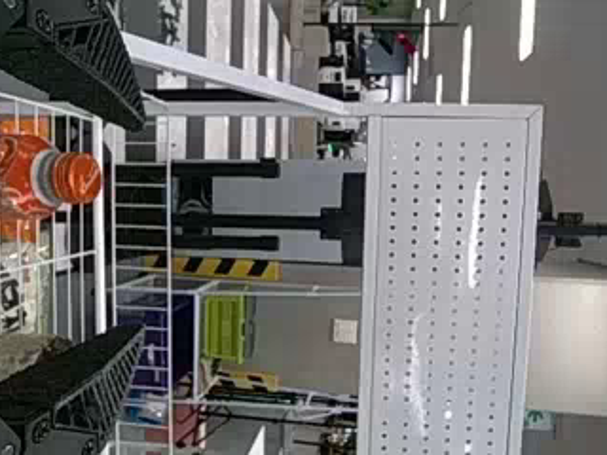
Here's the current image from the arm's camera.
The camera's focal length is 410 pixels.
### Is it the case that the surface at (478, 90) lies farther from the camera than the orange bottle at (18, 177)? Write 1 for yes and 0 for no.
1

